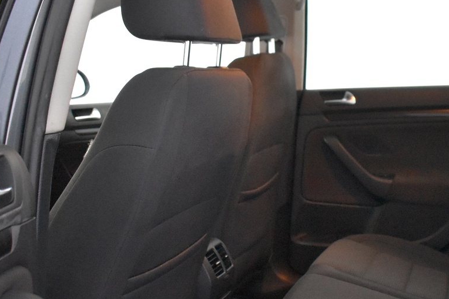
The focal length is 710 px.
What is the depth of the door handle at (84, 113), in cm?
260.8
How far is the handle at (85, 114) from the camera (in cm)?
260.8
